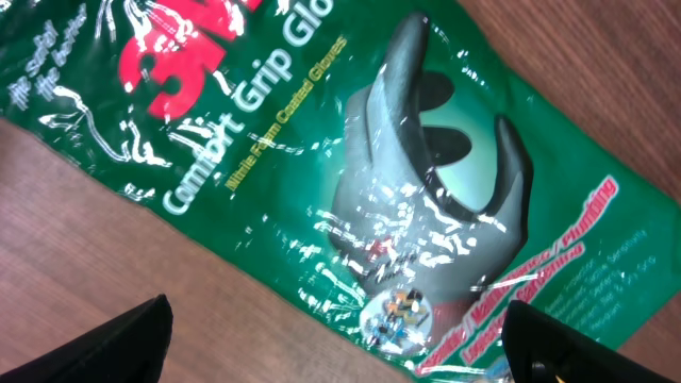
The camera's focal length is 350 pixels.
How far across, left or right, is the green pouch @ (x=322, y=129) from the jaws? Tell me briefly. For the green pouch @ (x=322, y=129): 0.6cm left.
Find the gripper-frame vertical offset from the pointing axis to the green pouch @ (x=322, y=129). Answer in a sentence. Shift 3.9cm up to line up.
